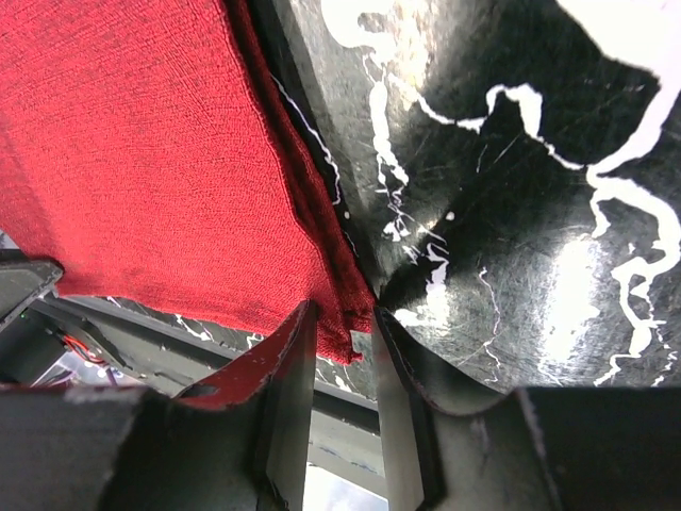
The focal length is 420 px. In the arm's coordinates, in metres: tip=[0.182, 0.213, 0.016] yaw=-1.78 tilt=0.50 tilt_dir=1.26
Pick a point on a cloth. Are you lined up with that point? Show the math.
Cloth: at (160, 175)
Where the gripper would land: (339, 314)
Offset right in the picture ≈ -0.074 m
Offset up in the picture ≈ 0.035 m
Picture right, in the arm's axes = (cos(yaw), sin(yaw)) = (cos(-1.78), sin(-1.78)) = (-0.208, -0.978)
Picture up, in the arm's axes = (-sin(yaw), cos(yaw)) = (0.978, -0.208)
Move = offset right × picture right + offset up × picture up = -0.074 × (-0.208, -0.978) + 0.035 × (0.978, -0.208) = (0.050, 0.065) m
Goal = tip + move = (0.182, 0.213) + (0.050, 0.065) = (0.232, 0.278) m
Distance to move = √(0.050² + 0.065²) = 0.082 m
Lined up (within 0.02 m)? 0.082 ≥ 0.02, so no
